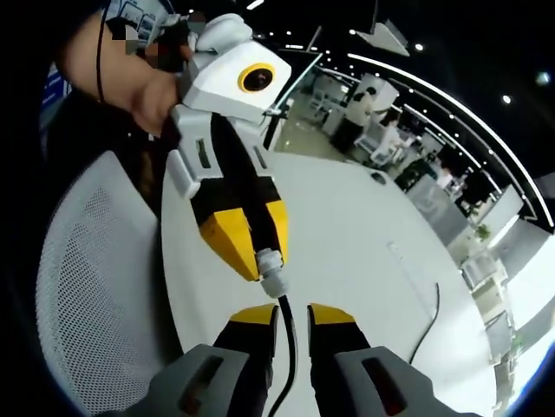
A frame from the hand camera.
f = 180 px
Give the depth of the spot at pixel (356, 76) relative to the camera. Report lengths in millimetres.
3721 millimetres
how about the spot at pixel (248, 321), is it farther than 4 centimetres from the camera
yes
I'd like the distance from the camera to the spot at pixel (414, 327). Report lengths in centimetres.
31.6 centimetres
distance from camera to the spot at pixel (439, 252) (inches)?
26.0 inches
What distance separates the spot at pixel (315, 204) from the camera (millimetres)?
496 millimetres
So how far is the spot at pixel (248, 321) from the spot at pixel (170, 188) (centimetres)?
36.6 centimetres
